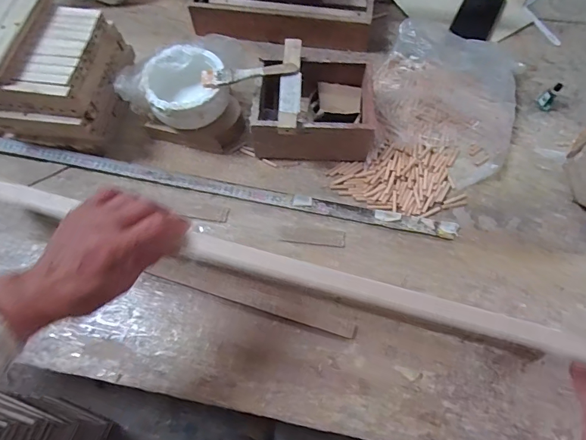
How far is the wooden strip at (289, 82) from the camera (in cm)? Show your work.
Edge pixels: (293, 38), (288, 128)
Actual span across the line of sight ≈ 13.5 cm
Apparent span = √((293 - 288)² + (128 - 38)²) = 90 px
Focal length ≈ 390 px
Depth = focal length × actual span / apparent span = 390 × 13.5 / 90 = 58.5 cm
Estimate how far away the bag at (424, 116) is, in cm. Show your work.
Edge pixels: (474, 39), (398, 212)
Actual span across the line of sight ≈ 31.4 cm
Apparent span = √((474 - 398)² + (212 - 39)²) = 189 px
Depth = focal length × actual span / apparent span = 390 × 31.4 / 189 = 64.8 cm
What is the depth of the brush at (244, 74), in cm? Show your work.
Edge pixels: (200, 80), (299, 71)
Actual span across the line of sight ≈ 14.6 cm
Apparent span = √((299 - 200)² + (80 - 71)²) = 99 px
Depth = focal length × actual span / apparent span = 390 × 14.6 / 99 = 57.5 cm
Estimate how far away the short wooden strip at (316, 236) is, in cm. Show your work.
Edge pixels: (279, 232), (345, 239)
Actual span across the line of sight ≈ 10.1 cm
Apparent span = √((345 - 279)² + (239 - 232)²) = 66 px
Depth = focal length × actual span / apparent span = 390 × 10.1 / 66 = 59.7 cm
